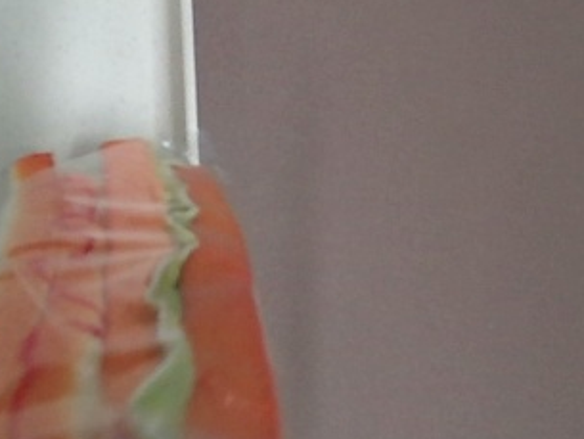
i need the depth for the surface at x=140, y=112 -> ~209 millimetres
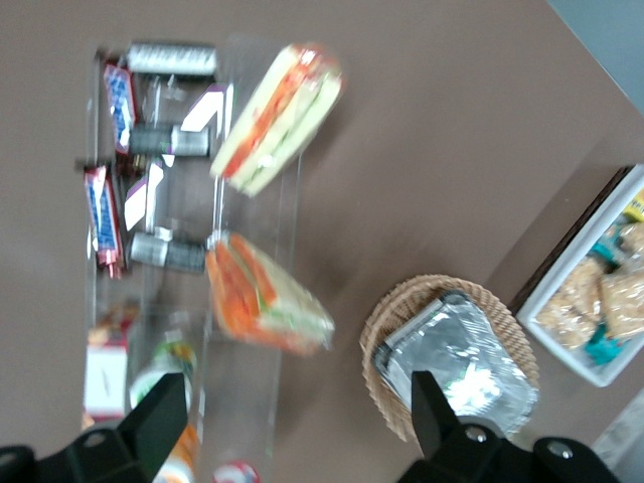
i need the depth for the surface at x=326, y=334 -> ~407 millimetres
